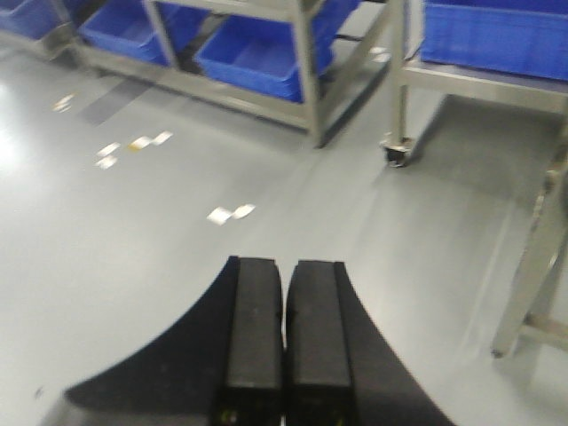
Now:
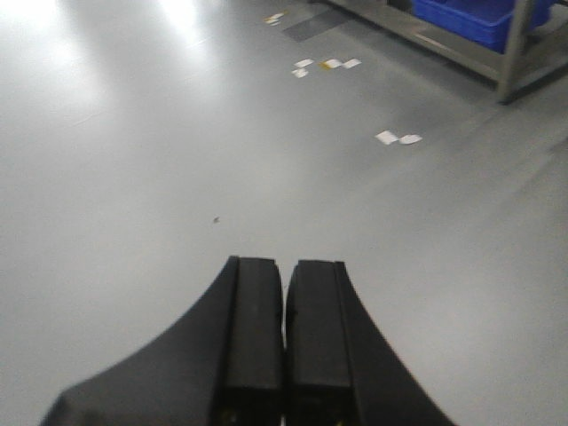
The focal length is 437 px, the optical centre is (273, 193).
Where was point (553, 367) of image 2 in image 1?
[533, 360]
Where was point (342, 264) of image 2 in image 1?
on the gripper
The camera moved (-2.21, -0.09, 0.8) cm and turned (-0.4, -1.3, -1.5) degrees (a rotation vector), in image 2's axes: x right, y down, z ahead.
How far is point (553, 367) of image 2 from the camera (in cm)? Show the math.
Match in image 1: (533, 360)
Lens distortion: small
With the camera's turn undone = (533, 360) rotated by (0.4, 1.3, 1.5) degrees = (541, 366)
Shift in x = 541 - 553 = -12 px
Pixels from centre = 541 - 273 = 268 px
Depth = (focal length * move right - pixels from centre * move ahead) / shift = (437 * (-2.21) - 268 * 0.8) / (-12) = (-965.77 - 214.4) / (-12) = -1180.17 / (-12) = 98.3 cm
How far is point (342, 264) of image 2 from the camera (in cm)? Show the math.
Match in image 1: it moves with the camera, so can't triangulate
Depth ~ 14.8 cm
